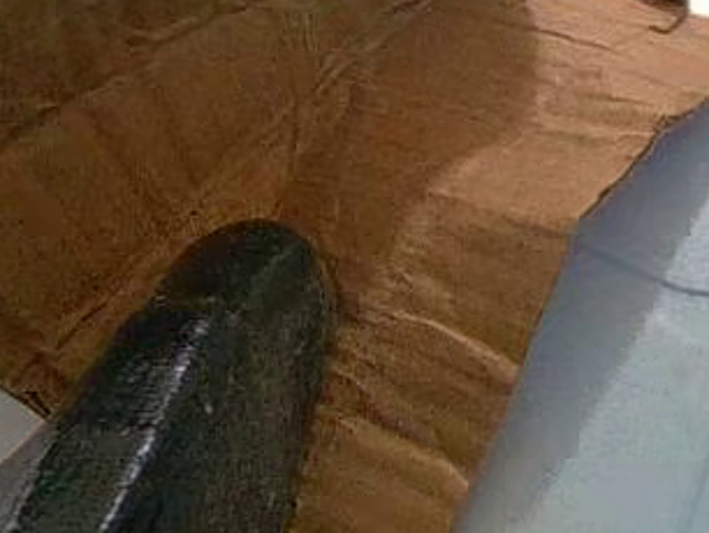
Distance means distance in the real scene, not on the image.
Say how far the point at (404,353) is from the point at (696,103). No need to be exact. Answer in a sentence.
=> That's roughly 2 inches.
Range to the point at (696,103)? No need to be exact. Tell me briefly.
=> Around 5 inches.
I want to know how far the point at (75,358) is from the point at (8,137). No need to be exact. Answer in a sentence.
=> I'd say 1 inch.
Can you tell how far the point at (404,353) is from the camera? No need to be exact. Tell me briefly.
=> Roughly 4 inches from the viewpoint.
